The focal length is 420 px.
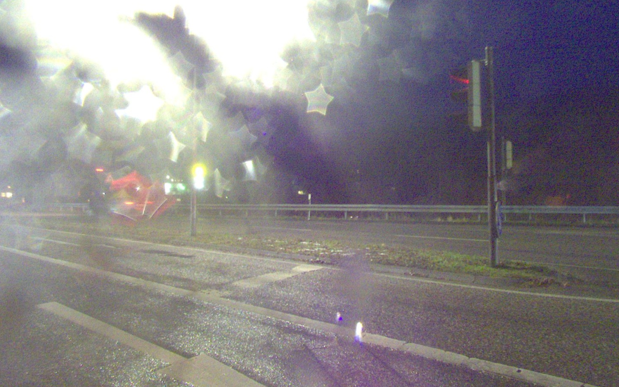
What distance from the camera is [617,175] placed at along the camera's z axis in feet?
69.6

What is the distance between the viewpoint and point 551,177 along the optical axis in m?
25.4

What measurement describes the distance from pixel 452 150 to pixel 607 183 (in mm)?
10060

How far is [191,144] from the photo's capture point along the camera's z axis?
480 inches

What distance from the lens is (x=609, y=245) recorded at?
34.0 ft

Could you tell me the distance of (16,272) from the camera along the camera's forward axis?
7.45 meters

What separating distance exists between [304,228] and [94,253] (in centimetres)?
839

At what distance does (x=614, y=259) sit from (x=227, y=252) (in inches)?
308

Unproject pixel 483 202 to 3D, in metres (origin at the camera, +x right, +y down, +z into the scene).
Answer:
(8.54, 0.41, 21.56)

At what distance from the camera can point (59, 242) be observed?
12070 millimetres

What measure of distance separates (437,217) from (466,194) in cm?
285

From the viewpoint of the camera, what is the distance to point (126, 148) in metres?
31.7

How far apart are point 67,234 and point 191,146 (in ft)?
19.5

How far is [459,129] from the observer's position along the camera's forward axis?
24.6ft

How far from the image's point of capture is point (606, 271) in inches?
286

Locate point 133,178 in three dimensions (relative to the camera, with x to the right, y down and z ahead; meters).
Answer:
(-13.65, -1.09, 31.95)

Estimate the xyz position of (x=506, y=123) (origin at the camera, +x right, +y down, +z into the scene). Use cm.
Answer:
(321, -112, 715)

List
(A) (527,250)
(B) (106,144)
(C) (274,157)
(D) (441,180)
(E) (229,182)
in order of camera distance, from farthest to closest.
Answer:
1. (E) (229,182)
2. (C) (274,157)
3. (B) (106,144)
4. (D) (441,180)
5. (A) (527,250)

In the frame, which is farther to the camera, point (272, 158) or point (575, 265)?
point (272, 158)

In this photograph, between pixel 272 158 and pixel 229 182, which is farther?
pixel 229 182

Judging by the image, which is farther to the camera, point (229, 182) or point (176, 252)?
point (229, 182)

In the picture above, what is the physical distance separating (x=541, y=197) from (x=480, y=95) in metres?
17.0

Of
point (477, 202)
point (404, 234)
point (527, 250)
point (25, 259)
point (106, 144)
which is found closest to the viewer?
point (25, 259)
